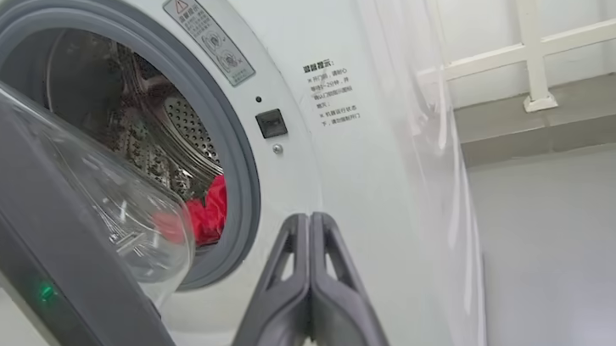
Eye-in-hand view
how far away is the spot at 503,157 from the camera in this shot
Approximately 1160 millimetres.
Where along the depth axis is the drum seen at 135,108, counting from the camera?
Approximately 832 millimetres.
Between the spot at 535,75 and the spot at 562,265, which is further from where the shot was taken?
Farther: the spot at 535,75
how far between the spot at 412,195 and the drum seen at 135,108
roughly 677 millimetres
What's the range from the camera to the spot at 412,195?
Somewhere near 328 millimetres.
I'm trying to tell which is farther from the camera, the spot at 184,16 or the spot at 529,29.
The spot at 529,29 is more distant.
dist the spot at 529,29 to the spot at 503,157?
It comes to 342 millimetres.
How far is the spot at 119,10 from where the picture was taken?
That's 351 millimetres.
